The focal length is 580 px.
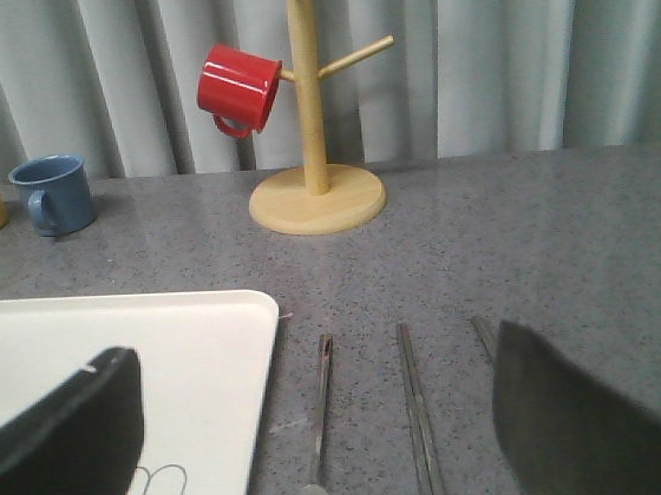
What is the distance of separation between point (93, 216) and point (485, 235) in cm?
41.6

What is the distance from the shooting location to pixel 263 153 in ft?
2.342

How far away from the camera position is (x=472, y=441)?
1.154 feet

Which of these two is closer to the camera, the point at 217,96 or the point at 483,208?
the point at 217,96

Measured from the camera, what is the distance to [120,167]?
74.2 cm

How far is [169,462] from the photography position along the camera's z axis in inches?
13.91

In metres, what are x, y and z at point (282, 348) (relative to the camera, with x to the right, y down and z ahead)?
(-0.036, 0.075, 0.433)

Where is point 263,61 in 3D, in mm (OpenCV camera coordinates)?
(-64, -177, 548)

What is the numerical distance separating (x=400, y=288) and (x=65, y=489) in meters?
0.412

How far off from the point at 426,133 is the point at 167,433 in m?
0.473

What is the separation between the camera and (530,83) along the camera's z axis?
66.5 cm

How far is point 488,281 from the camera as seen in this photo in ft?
1.584

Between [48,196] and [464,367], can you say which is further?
[48,196]

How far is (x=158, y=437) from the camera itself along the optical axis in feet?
1.212

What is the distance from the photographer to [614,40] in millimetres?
644

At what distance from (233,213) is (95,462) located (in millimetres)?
537

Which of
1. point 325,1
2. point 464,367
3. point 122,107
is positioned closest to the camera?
point 464,367

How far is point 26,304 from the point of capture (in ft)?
1.602

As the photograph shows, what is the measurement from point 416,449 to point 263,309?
0.562 ft

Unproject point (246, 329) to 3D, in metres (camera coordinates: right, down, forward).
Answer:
(-0.065, 0.063, 0.450)

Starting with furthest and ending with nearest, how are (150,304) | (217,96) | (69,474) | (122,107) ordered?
(122,107) → (217,96) → (150,304) → (69,474)

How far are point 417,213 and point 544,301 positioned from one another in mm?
170
